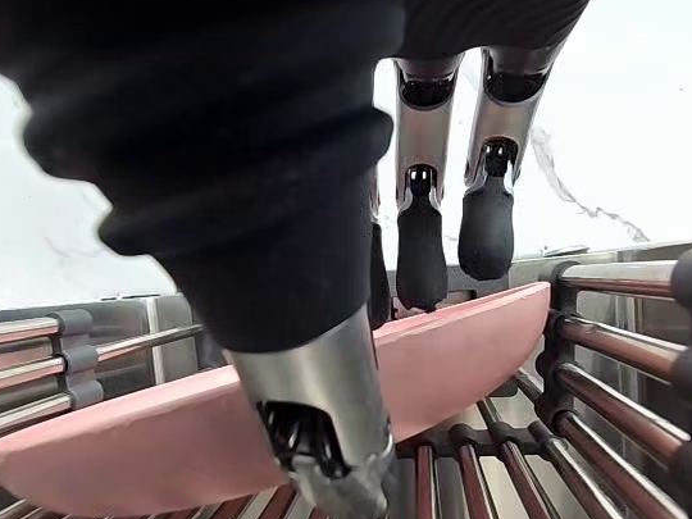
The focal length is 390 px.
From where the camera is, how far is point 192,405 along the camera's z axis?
3.49 inches

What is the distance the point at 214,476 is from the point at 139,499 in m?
0.02

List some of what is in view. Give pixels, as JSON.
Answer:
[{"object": "metal rack", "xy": [495, 483]}]

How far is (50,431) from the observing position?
100 millimetres

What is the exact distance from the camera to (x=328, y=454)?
0.07m

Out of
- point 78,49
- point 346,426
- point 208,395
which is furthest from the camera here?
point 208,395

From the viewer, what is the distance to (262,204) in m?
0.05

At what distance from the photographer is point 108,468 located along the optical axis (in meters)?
0.09

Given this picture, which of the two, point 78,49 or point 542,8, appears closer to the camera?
point 78,49

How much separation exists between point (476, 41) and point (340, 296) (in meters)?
0.06

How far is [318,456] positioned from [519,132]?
0.396 ft

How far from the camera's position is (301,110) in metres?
0.05

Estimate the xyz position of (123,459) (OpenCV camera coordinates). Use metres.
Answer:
(-0.057, 0.051, 0.092)

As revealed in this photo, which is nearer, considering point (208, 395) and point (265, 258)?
point (265, 258)

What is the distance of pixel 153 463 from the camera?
0.305 feet

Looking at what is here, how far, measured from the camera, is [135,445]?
3.58 inches

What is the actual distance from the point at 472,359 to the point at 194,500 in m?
0.09

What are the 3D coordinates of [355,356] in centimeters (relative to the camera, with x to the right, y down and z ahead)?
(0.2, 1.6, 6.3)
